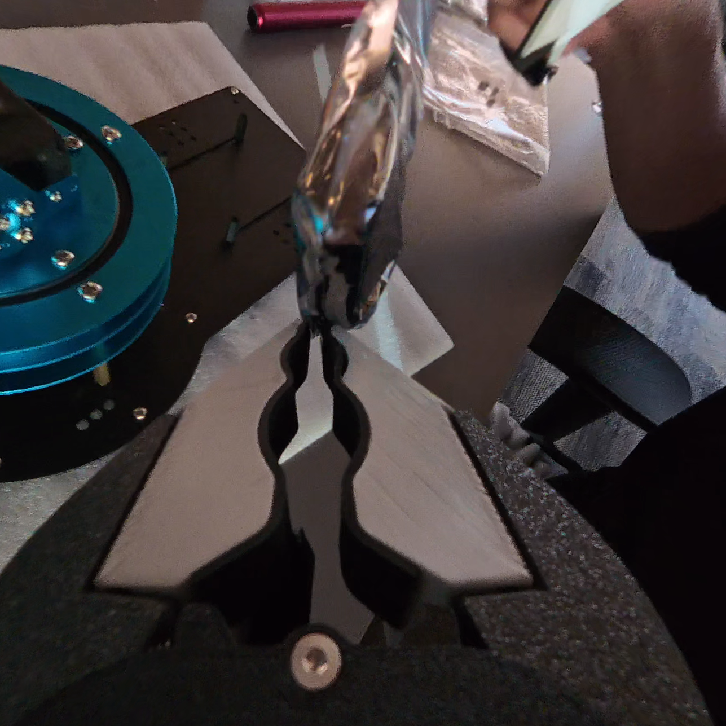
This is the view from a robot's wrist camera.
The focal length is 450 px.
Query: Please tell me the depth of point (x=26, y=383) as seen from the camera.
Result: around 0.141 m
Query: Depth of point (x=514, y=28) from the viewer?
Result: around 0.241 m
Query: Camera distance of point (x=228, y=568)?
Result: around 0.064 m
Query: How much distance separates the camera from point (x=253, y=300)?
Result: around 0.244 m
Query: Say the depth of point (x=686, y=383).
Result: around 0.475 m
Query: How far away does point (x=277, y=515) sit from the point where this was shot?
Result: around 0.072 m
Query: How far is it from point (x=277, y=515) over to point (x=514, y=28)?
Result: around 0.273 m
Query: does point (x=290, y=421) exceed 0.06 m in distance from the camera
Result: yes
